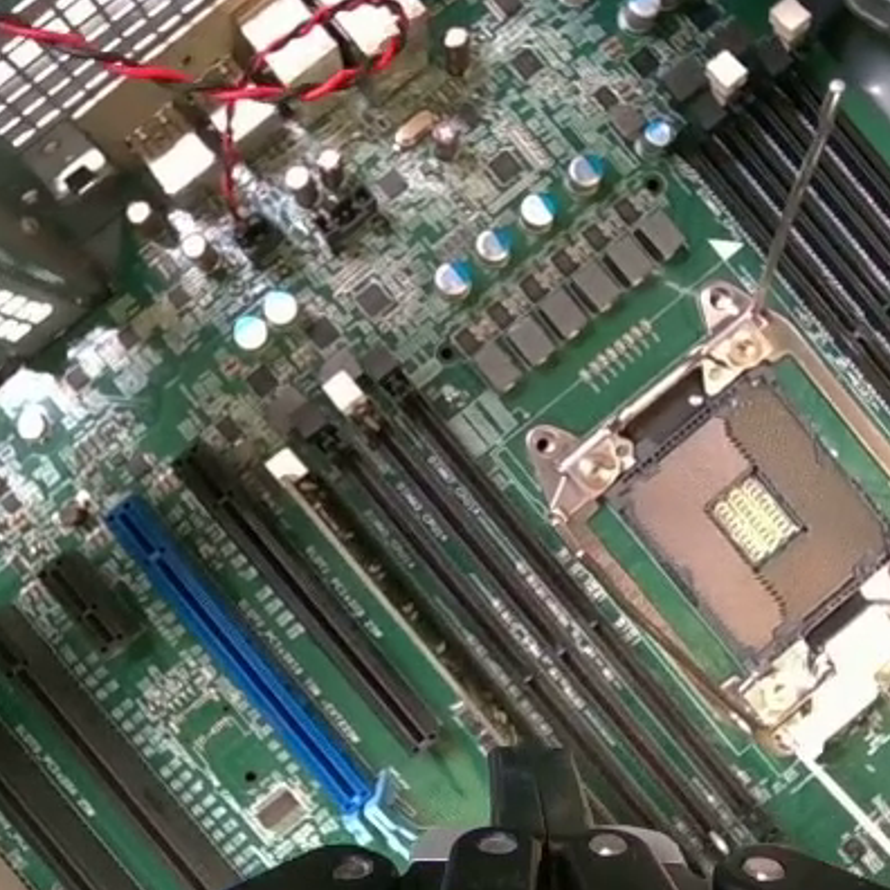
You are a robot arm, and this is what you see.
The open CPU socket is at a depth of 9 inches.
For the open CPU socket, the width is 4 inches.
